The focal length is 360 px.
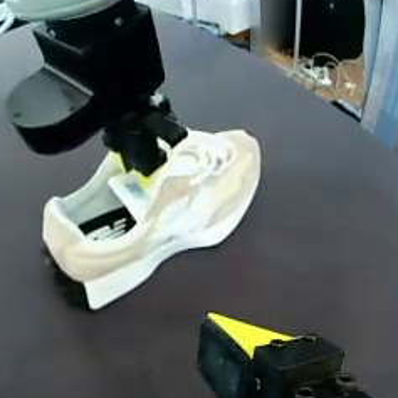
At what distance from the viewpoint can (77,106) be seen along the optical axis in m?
0.207

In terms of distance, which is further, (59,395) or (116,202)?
(116,202)

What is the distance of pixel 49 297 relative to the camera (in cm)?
35.9

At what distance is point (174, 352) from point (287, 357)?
275mm

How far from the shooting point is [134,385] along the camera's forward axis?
30.4cm

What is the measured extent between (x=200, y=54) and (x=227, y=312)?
1.812 feet

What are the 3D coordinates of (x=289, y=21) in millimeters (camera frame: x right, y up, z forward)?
(681, 1123, 2105)

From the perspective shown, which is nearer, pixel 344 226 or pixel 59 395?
pixel 59 395

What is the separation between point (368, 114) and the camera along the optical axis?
0.885 metres

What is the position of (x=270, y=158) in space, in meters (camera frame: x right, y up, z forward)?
(0.106, 0.056, 0.506)

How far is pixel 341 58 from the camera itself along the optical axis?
218.6cm

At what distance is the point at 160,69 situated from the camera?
0.809ft

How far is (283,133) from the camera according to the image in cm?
54.4

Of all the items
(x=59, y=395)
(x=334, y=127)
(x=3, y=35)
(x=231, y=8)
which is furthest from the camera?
(x=231, y=8)

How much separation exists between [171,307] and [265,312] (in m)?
0.100

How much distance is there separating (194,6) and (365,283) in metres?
1.891

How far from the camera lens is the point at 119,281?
1.180 feet

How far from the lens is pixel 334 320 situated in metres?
0.351

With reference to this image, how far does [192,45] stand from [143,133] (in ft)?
1.799

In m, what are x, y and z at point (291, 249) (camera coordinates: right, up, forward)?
(0.112, -0.058, 0.408)

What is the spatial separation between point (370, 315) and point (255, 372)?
33.6 cm

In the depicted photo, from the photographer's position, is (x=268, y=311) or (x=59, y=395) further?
(x=268, y=311)

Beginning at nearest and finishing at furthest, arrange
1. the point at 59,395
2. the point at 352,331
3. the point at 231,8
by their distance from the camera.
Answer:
the point at 59,395
the point at 352,331
the point at 231,8
